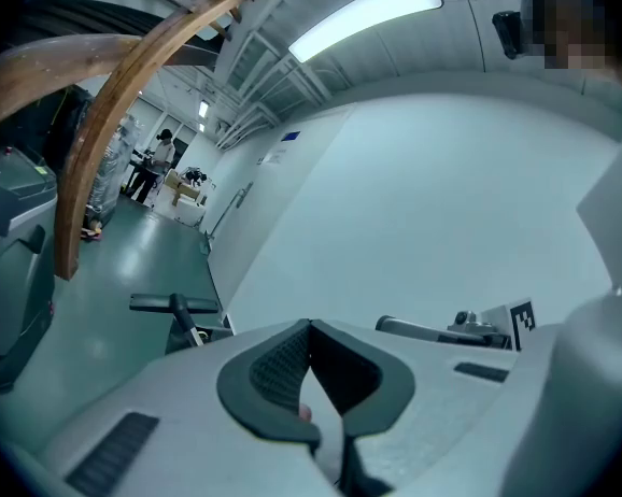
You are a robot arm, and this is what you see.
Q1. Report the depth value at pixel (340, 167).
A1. 93.3 cm

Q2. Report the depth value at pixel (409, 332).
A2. 12.1 cm

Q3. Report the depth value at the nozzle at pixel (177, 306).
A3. 35.4 cm

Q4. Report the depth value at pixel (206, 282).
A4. 151.3 cm

